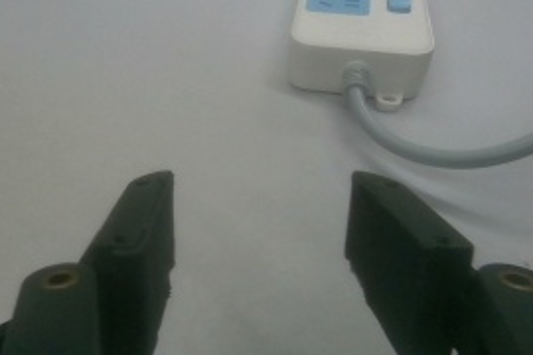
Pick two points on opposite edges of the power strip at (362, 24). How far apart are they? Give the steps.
Physical span: about 7.0 cm
Endpoints: (293, 24), (429, 24)
Span in pixels = 429 - 293 = 136 px
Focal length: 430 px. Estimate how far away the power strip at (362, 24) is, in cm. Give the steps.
Distance = focal length * physical span / span in pixels = 430 * 7.0 / 136 = 22.1 cm
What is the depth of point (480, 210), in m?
0.17
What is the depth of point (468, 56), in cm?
25.0
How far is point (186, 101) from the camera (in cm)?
23.0
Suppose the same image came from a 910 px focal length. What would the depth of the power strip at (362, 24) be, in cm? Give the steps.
Distance = focal length * physical span / span in pixels = 910 * 7.0 / 136 = 46.8 cm
